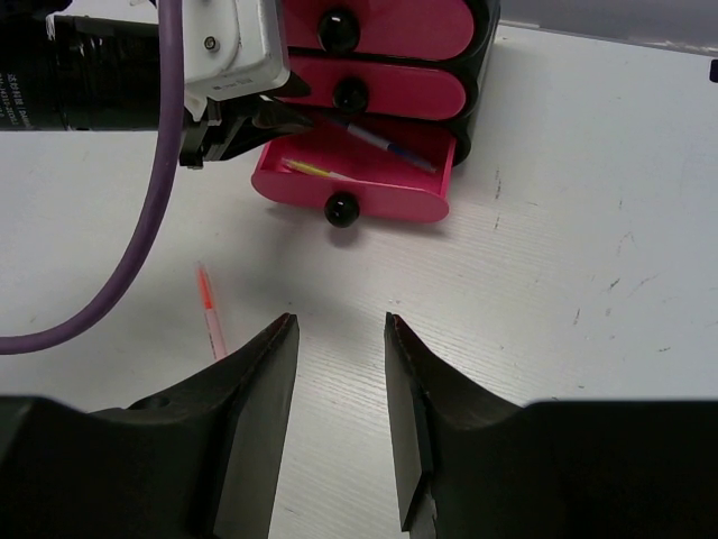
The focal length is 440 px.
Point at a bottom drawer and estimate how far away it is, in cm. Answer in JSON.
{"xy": [385, 185], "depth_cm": 35.7}
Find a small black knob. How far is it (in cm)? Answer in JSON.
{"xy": [338, 33], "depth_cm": 29.6}
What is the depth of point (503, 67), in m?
0.477
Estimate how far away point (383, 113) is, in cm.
37.4
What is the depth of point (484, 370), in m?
0.339
